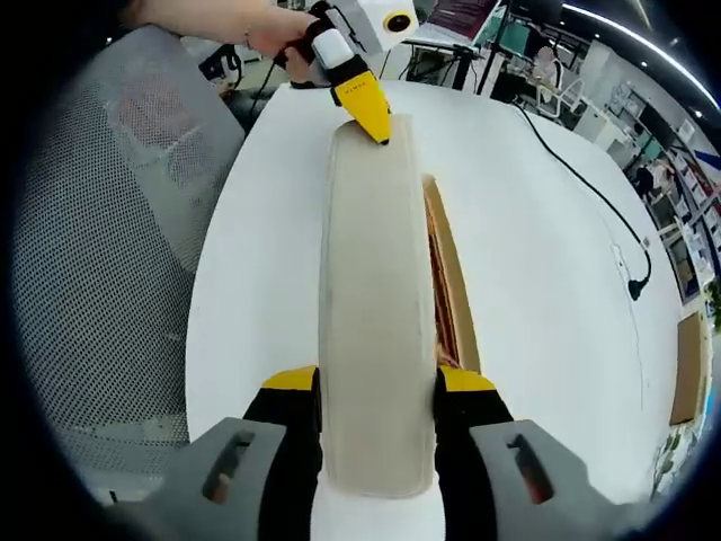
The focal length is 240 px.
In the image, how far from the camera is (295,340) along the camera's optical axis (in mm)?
164

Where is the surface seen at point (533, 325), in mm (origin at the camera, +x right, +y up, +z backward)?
(152, -58, -183)

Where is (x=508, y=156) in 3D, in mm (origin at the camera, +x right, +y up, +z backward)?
(219, 174, -311)

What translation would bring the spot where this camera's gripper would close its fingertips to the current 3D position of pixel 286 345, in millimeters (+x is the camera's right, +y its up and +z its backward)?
(-75, -5, -35)

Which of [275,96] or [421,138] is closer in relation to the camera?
[421,138]

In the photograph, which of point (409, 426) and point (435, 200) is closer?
point (409, 426)

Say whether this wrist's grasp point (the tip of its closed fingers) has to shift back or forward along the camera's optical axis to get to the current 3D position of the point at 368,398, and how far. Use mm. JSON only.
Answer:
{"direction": "back", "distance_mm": 31}

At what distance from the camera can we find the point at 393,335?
10.5 cm

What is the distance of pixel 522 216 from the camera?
24.6 cm

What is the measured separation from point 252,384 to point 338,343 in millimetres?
98

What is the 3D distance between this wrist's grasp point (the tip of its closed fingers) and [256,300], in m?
0.119

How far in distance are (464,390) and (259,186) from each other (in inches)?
10.30

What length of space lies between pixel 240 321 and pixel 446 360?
16.0cm

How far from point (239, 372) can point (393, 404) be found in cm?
12.4

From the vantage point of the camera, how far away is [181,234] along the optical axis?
0.627 ft

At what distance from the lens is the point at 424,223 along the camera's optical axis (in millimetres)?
121

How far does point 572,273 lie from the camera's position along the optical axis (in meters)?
0.216

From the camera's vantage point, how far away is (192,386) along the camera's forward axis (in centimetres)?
13.4

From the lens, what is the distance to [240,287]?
0.179m

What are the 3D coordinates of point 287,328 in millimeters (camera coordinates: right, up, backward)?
(-64, -49, -168)

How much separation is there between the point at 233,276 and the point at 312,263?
0.073m

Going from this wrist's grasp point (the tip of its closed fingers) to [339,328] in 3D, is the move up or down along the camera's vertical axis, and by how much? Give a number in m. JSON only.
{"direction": "up", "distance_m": 0.025}

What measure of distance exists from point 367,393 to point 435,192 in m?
0.188

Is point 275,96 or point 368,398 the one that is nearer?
point 368,398

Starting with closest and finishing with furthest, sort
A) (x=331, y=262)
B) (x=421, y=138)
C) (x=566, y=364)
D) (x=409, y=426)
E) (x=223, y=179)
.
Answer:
1. (x=409, y=426)
2. (x=331, y=262)
3. (x=566, y=364)
4. (x=223, y=179)
5. (x=421, y=138)

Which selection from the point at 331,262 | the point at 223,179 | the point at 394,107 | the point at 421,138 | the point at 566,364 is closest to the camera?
the point at 331,262

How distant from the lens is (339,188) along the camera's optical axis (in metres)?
0.126
